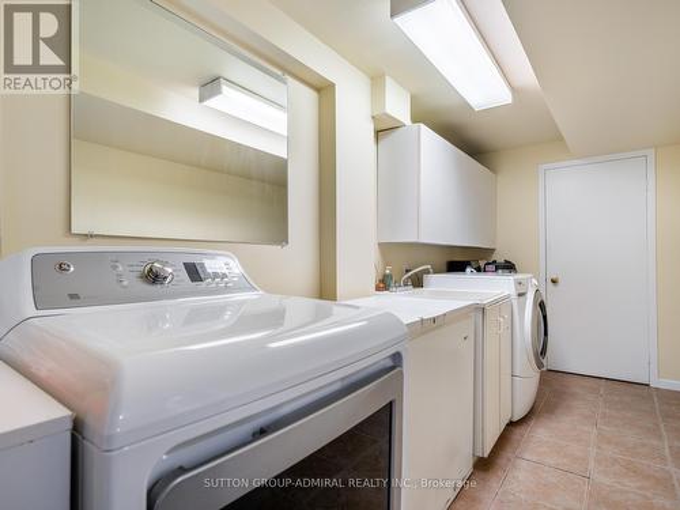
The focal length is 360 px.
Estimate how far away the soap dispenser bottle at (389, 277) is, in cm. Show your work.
Opposite edges: (385, 266), (390, 290)
Actual size: about 16.9 cm
Apparent size = sqrt((390 - 385)^2 + (290 - 266)^2) = 25 px
Depth = focal length * actual size / apparent size = 360 * 16.9 / 25 = 243.4 cm
